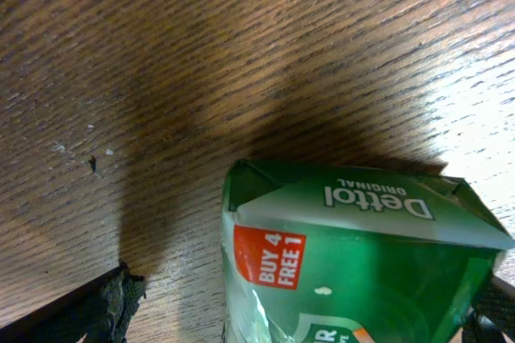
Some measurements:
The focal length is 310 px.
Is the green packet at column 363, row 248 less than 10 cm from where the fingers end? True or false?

True.

